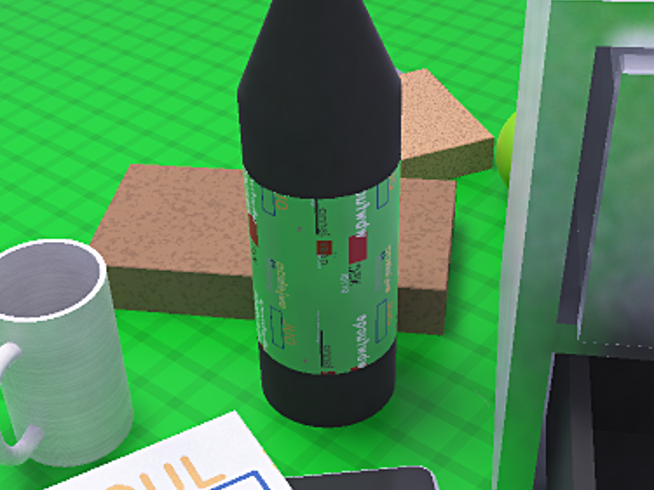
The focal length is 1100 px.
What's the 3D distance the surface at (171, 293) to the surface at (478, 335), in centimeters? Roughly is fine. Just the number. 18
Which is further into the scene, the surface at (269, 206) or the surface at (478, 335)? surface at (478, 335)
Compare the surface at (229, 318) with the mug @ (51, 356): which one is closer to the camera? mug @ (51, 356)
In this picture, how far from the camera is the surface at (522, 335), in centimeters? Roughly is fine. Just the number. 44
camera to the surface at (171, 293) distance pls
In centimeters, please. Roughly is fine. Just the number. 66
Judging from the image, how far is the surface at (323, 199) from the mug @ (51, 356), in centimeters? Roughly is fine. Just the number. 15
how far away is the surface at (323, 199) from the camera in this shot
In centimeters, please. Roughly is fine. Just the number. 50
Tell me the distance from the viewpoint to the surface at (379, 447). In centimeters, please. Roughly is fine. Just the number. 58
